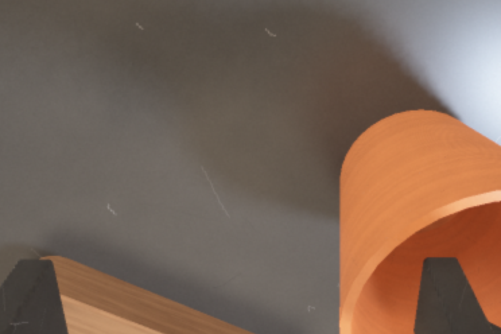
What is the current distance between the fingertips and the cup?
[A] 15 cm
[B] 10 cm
B
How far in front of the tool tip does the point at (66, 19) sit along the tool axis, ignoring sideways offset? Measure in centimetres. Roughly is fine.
7 cm
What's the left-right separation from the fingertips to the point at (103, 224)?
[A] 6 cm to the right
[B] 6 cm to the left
B
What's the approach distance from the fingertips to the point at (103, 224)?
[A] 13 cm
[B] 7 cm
B
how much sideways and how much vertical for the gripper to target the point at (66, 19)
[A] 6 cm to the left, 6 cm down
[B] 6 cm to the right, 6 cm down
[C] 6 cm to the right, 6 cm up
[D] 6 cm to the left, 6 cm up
D
